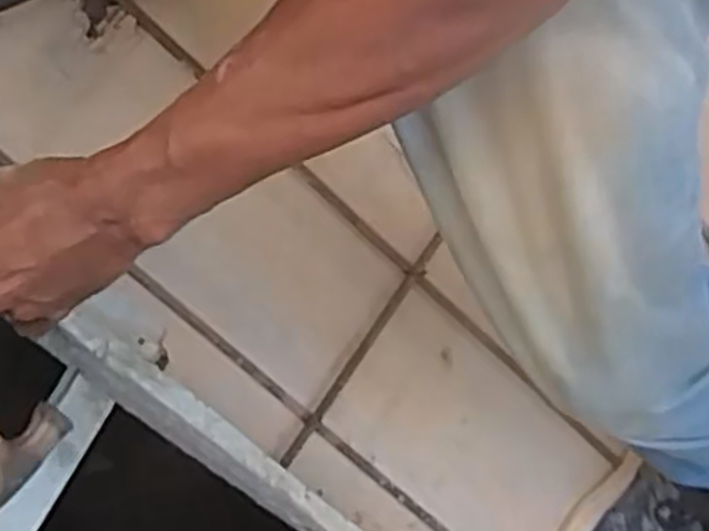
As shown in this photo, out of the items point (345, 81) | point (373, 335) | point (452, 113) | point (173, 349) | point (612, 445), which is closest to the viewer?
point (345, 81)

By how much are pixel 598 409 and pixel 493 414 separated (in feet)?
1.162

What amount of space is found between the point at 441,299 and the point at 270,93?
426 millimetres

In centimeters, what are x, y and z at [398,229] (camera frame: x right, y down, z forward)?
(3.6, -3.0, 78.5)

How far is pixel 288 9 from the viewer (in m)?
0.410

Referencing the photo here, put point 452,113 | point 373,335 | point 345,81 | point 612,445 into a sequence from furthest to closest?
point 612,445
point 373,335
point 452,113
point 345,81

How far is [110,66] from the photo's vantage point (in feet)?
2.089

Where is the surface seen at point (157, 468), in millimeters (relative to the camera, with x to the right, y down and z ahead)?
(-568, 588, 2620)

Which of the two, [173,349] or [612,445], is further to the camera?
[612,445]

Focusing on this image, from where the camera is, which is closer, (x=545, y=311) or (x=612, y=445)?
(x=545, y=311)

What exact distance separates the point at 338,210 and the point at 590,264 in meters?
0.319

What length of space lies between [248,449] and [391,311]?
0.685 ft

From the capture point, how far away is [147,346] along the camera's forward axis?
2.220ft

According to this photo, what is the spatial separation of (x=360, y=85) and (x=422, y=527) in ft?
1.721

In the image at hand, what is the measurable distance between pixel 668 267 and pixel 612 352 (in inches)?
2.02

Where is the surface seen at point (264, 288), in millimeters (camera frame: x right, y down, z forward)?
(-71, 18, 728)

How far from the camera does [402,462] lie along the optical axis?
80.7 centimetres

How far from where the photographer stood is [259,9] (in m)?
0.692

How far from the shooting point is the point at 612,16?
0.433 metres

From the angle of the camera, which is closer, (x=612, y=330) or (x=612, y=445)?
(x=612, y=330)

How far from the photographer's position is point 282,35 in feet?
1.347

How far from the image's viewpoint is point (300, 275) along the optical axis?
2.451 ft

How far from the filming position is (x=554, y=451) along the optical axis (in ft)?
2.961
